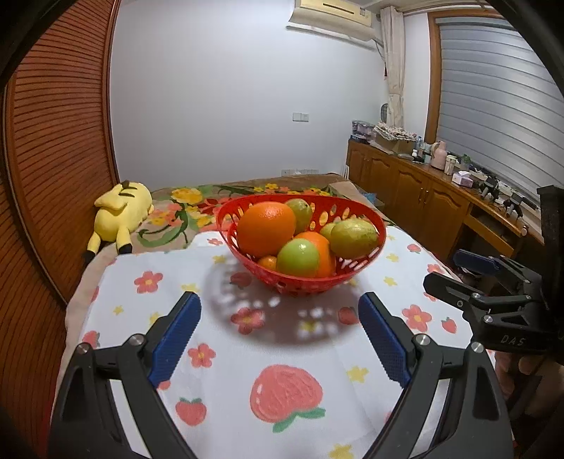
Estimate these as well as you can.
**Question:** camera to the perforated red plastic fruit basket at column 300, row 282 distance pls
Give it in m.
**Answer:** 0.225m.

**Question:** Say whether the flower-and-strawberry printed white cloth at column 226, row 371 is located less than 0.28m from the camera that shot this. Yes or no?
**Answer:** Yes.

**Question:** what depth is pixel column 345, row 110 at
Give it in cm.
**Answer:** 198.3cm.

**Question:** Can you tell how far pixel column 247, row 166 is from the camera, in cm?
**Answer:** 209.1cm.

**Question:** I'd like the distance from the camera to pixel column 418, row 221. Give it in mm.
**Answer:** 1410mm.

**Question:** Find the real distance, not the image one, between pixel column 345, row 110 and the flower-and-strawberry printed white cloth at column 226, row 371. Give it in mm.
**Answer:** 2438mm.

